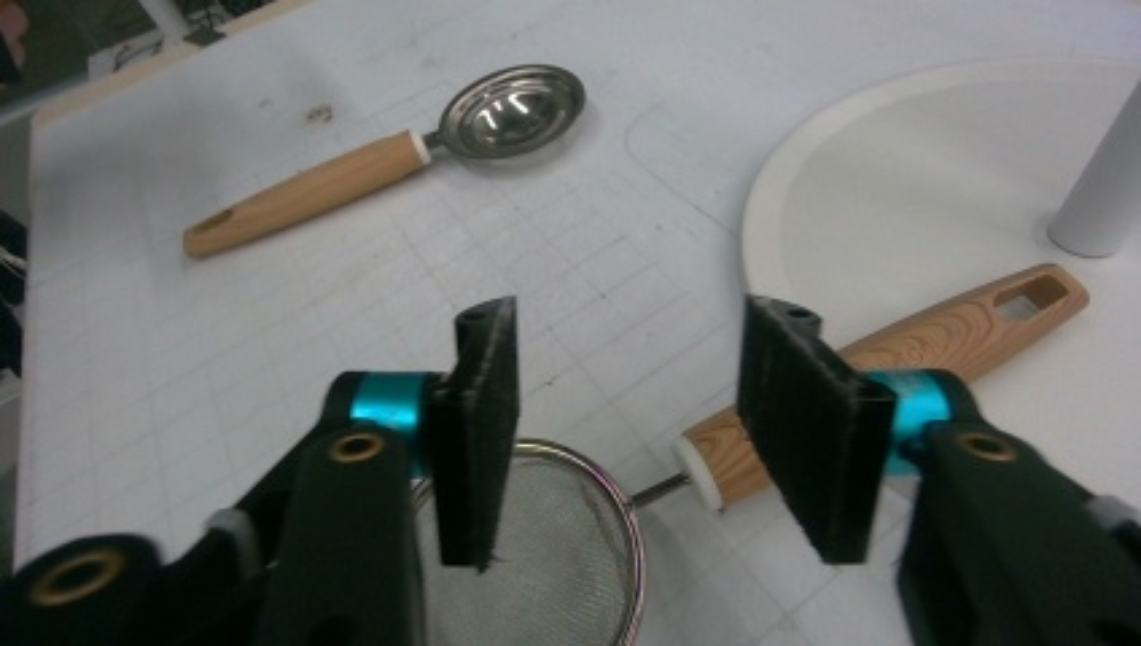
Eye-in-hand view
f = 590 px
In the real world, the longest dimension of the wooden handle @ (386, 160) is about 12 centimeters.
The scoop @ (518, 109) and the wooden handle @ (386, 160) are 7 centimeters apart.
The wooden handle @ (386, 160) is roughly 2 centimeters across.
